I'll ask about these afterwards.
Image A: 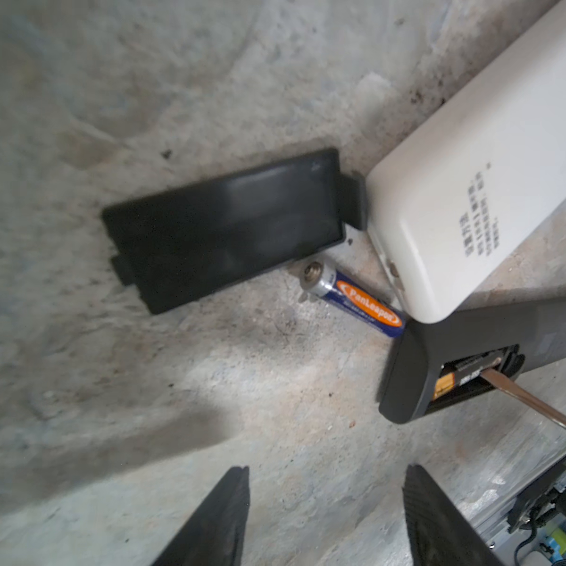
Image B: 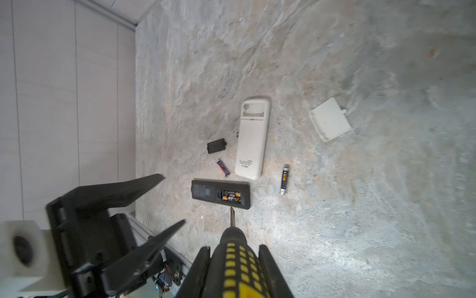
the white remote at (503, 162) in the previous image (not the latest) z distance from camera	87 mm
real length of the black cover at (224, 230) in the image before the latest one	57 mm
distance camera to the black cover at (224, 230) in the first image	73 mm
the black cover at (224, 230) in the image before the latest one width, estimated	24 mm
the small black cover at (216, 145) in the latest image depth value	379 mm
